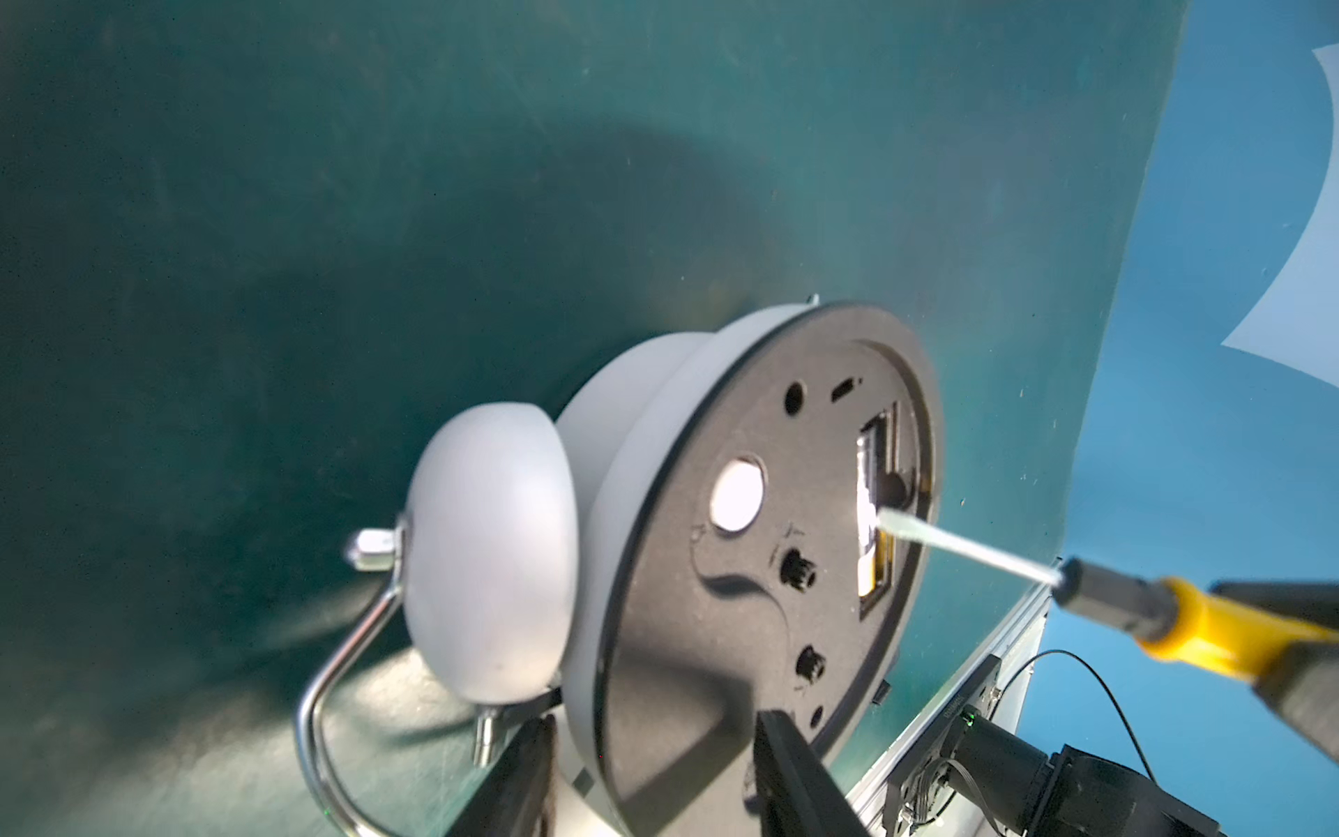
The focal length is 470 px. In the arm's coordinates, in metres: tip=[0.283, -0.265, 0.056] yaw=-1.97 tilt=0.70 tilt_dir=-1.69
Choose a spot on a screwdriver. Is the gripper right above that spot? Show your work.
Screwdriver: pixel (1201, 629)
Where the gripper would land: (661, 714)
Gap right in the image ≈ 0.103 m
Gap up in the image ≈ 0.008 m
Image right, in the arm's axes = (cos(yaw), sin(yaw)) = (cos(-1.97), sin(-1.97)) = (-0.389, -0.921)
Image up, in the arm's axes = (-sin(yaw), cos(yaw)) = (0.921, -0.389)
Move = gap right × image right + gap up × image up = 0.103 × (-0.389, -0.921) + 0.008 × (0.921, -0.389) = (-0.033, -0.098) m
Goal = tip + move = (0.283, -0.265) + (-0.033, -0.098) = (0.250, -0.363) m
Distance to move = √((-0.033)² + (-0.098)²) = 0.103 m
Lined up (within 0.02 m)? 0.103 ≥ 0.02, so no
